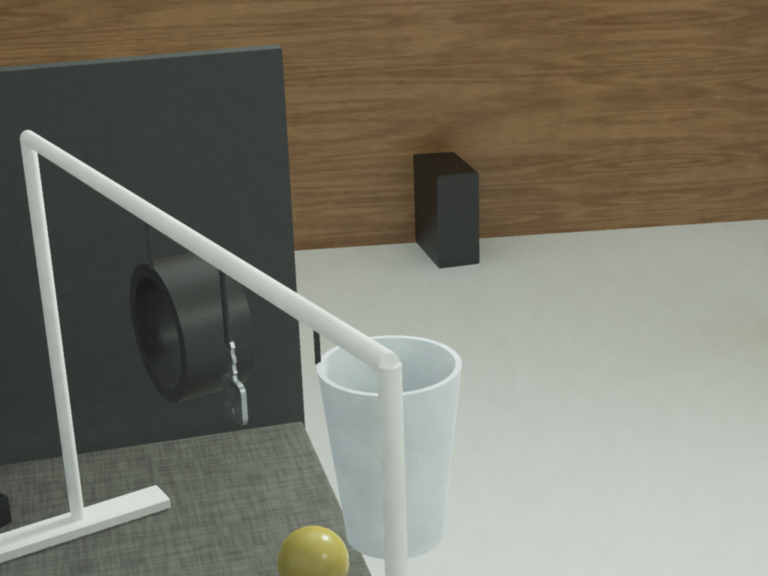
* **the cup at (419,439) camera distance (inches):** 26.5
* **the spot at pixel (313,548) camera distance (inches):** 41.1
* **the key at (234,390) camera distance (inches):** 31.6
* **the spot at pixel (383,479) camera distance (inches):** 25.7
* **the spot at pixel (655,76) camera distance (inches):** 148.1
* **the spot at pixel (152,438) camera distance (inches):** 54.1
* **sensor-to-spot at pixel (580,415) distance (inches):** 111.1
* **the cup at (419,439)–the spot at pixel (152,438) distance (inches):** 29.4
